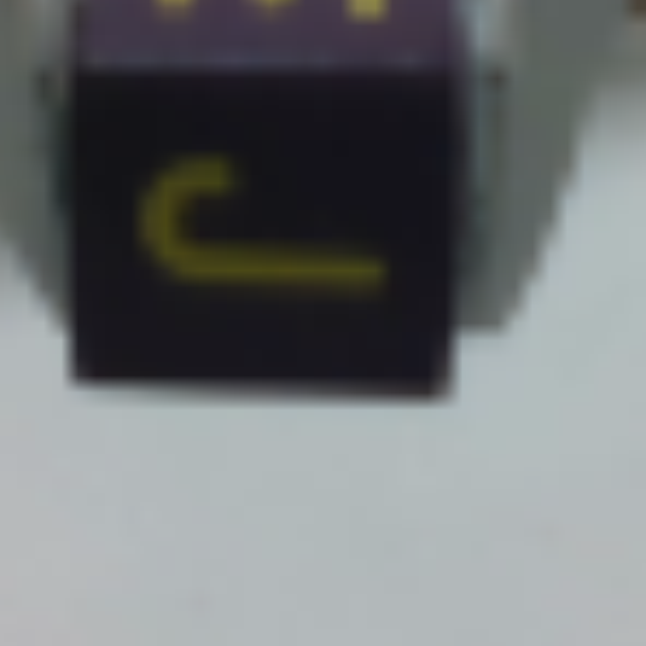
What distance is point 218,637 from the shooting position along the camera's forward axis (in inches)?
11.16

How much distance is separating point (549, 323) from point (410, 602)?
0.219 feet

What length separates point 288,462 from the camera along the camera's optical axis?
309 millimetres

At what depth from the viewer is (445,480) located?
30.5 centimetres

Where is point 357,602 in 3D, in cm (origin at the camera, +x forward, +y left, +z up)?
(28.7, -0.5, -4.3)

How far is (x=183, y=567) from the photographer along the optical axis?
293 mm

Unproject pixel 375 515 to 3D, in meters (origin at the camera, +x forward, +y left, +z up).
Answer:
(0.300, -0.008, -0.031)

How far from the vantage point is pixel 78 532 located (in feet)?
0.980

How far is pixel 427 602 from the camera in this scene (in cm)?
28.7

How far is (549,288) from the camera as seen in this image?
1.105 ft

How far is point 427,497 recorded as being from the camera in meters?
0.302

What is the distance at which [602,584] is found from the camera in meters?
0.288

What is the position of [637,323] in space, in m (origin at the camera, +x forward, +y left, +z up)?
(0.330, -0.056, 0.000)

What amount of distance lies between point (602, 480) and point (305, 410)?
52 mm

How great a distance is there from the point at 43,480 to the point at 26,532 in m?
0.011
